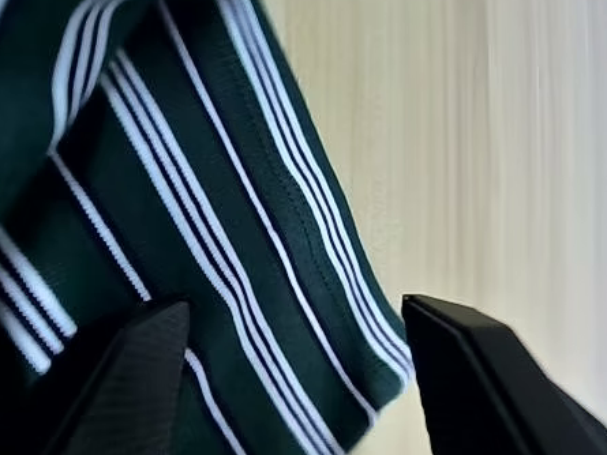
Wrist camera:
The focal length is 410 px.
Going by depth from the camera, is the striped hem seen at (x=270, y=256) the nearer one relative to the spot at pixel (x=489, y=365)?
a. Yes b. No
b
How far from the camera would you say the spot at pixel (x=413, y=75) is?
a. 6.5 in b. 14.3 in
a
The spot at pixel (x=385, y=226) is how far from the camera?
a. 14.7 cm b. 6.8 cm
a
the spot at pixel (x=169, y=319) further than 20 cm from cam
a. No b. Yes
a
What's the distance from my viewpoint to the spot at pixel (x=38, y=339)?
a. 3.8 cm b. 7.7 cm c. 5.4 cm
b
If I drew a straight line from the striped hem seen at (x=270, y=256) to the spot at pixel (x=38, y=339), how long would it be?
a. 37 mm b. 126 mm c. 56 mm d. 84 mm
c
